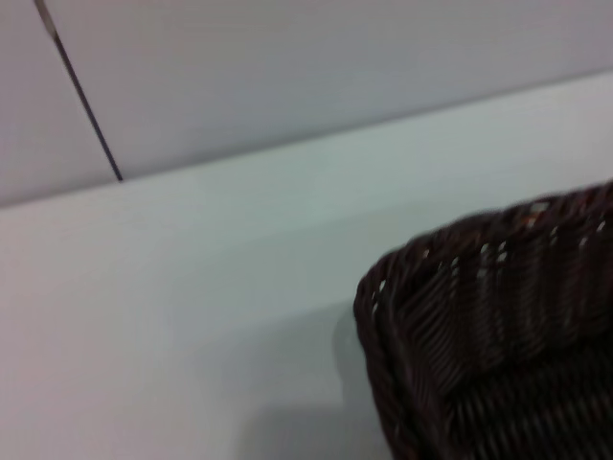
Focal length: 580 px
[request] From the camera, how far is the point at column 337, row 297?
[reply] 37.0 centimetres.
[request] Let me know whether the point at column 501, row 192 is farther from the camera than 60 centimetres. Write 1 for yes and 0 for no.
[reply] 0
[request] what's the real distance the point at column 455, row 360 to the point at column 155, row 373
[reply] 17.3 centimetres.
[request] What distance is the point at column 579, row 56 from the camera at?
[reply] 49.3 centimetres.
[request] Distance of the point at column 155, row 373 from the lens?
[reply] 34.6 centimetres.
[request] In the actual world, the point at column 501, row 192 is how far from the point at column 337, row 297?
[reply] 14.6 centimetres.
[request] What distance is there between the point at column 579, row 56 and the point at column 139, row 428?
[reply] 44.5 centimetres.
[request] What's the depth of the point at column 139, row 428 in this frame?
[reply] 32.4 centimetres.
